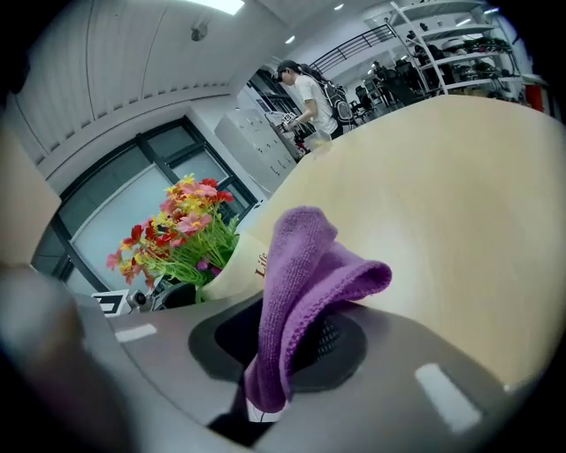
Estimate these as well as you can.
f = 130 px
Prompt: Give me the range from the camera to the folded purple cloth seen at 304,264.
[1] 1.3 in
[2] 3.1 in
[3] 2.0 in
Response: 2

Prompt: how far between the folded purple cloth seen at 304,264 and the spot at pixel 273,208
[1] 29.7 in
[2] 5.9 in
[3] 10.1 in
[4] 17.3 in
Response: 4

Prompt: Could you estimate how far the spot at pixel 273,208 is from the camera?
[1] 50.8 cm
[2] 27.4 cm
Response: 1

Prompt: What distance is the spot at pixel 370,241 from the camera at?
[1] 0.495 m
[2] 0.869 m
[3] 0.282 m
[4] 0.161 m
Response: 4

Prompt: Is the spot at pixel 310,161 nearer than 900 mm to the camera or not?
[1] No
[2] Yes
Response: 2

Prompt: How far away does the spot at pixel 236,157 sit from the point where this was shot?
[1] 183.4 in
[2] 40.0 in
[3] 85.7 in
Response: 3

